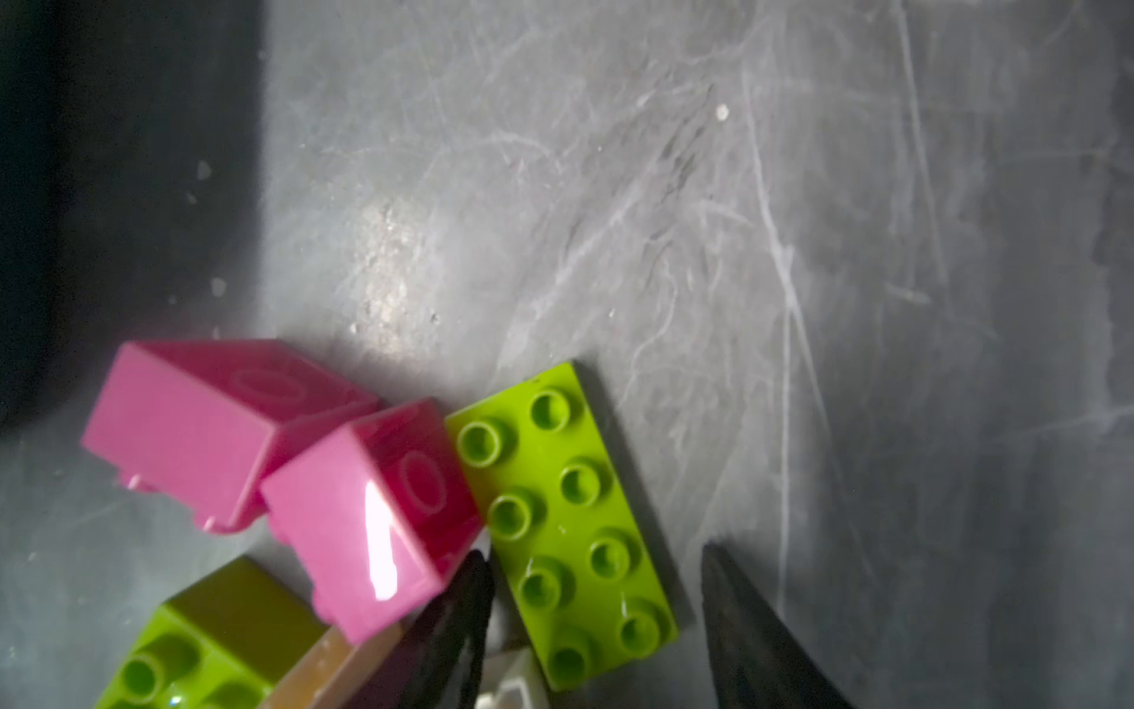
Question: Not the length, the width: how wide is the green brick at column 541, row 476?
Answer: 3.1 cm

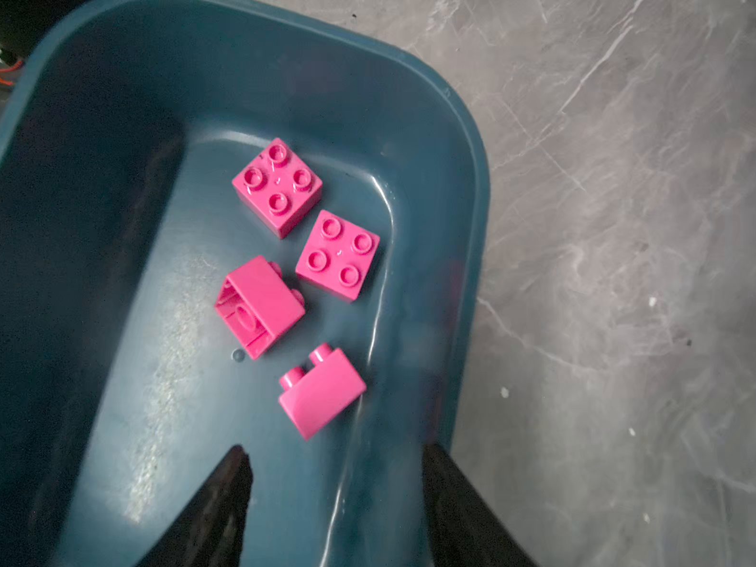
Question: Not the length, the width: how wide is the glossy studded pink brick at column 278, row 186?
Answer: 3.6 cm

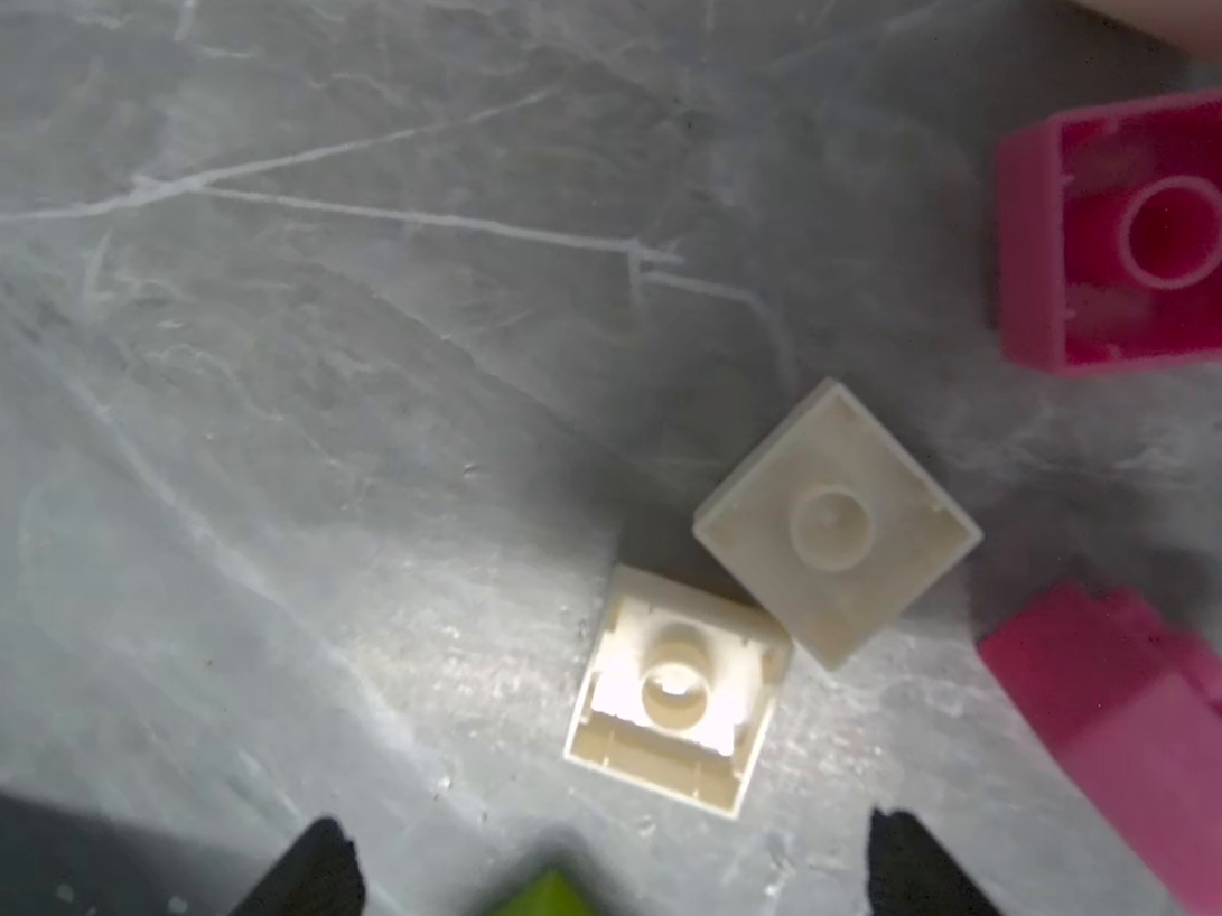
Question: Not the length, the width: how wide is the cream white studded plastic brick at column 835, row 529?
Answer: 3.2 cm

